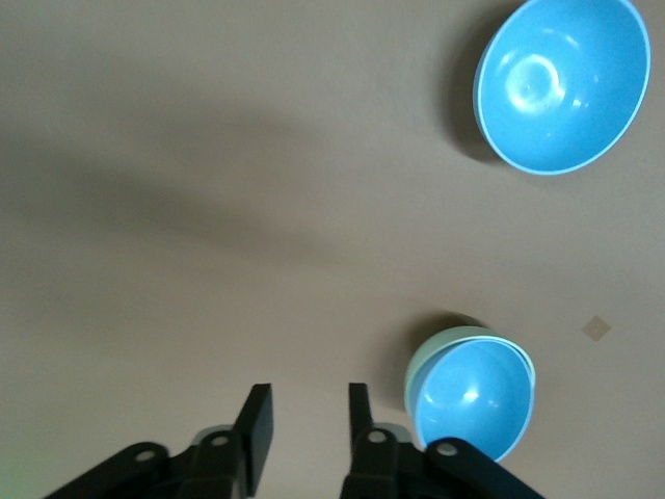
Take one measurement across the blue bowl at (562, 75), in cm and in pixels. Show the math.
True span ≈ 13.5 cm
Opposite edges: (474, 87), (645, 87)
Apparent span = 645 - 474 = 171 px
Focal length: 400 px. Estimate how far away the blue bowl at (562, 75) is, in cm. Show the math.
Distance = focal length · true span / apparent span = 400 · 13.5 / 171 = 31.6 cm
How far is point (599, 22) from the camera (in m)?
0.311
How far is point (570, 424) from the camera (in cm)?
51.3
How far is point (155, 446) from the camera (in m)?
0.113
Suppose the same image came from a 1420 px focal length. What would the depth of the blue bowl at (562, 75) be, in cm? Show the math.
Distance = focal length · true span / apparent span = 1420 · 13.5 / 171 = 112.1 cm
